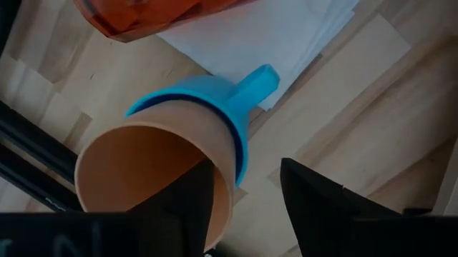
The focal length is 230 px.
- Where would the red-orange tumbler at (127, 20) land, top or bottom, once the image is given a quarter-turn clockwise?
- top
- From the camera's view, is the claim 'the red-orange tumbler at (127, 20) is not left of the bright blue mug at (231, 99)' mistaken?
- yes
